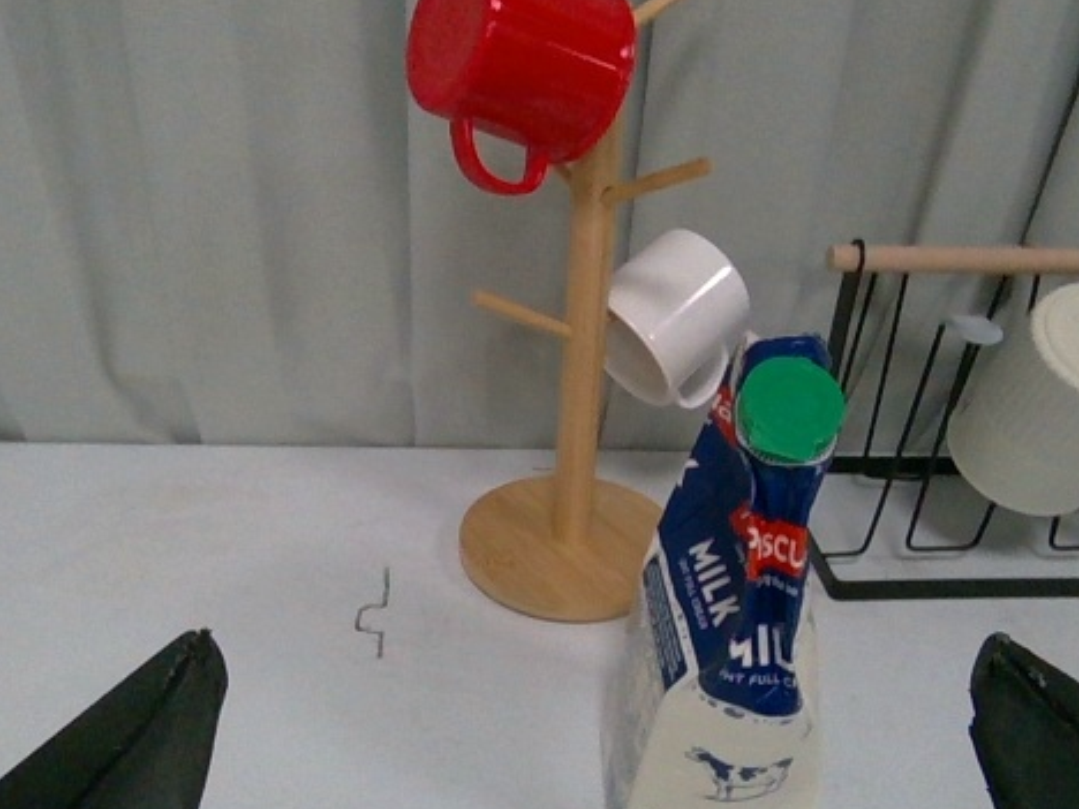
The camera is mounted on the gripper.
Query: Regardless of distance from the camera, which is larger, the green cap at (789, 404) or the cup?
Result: cup
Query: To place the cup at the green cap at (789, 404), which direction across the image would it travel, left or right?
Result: right
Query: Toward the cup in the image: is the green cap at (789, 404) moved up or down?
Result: up
